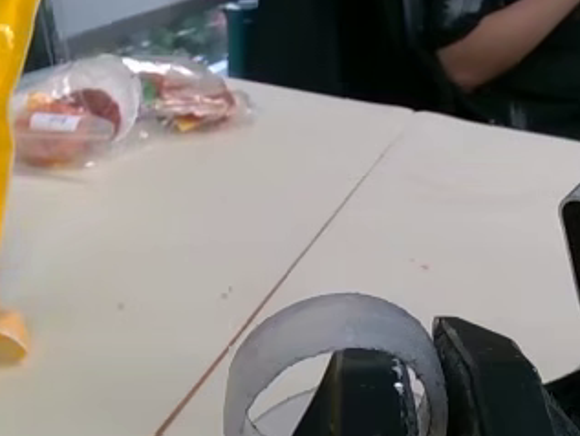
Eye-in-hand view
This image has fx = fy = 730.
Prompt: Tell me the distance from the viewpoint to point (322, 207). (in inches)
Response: The depth is 22.5 inches.

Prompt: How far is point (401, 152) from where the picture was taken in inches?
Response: About 26.2 inches.

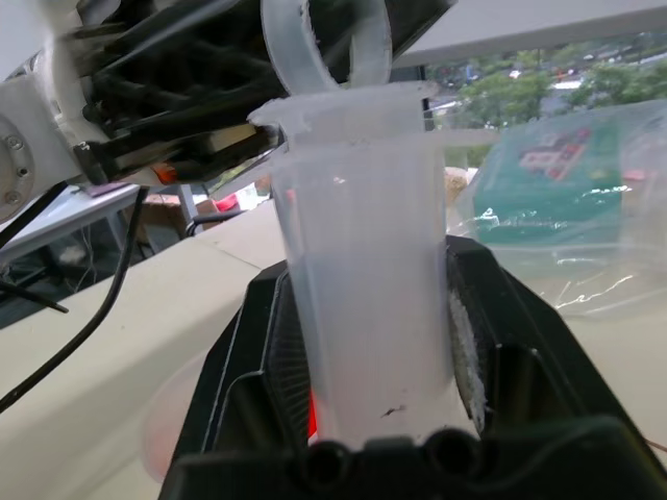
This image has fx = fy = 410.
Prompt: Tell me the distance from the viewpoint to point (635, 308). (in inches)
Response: The depth is 12.5 inches.

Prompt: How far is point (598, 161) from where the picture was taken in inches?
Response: About 15.2 inches.

